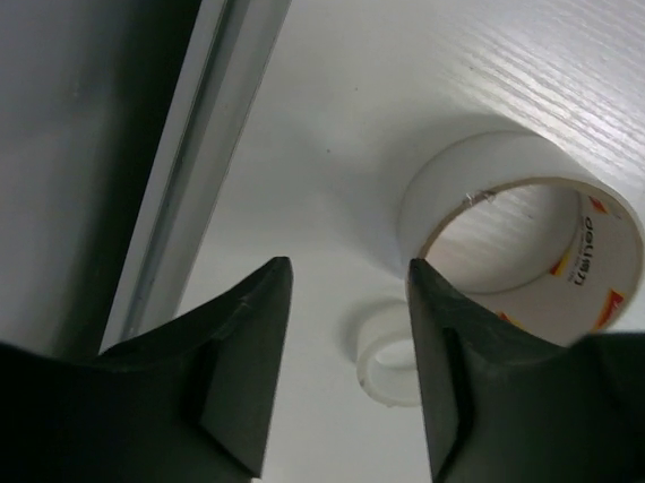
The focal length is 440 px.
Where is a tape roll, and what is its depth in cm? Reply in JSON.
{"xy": [557, 261], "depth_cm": 19.6}
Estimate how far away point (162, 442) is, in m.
0.06
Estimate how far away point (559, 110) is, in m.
0.17
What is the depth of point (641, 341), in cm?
3.5
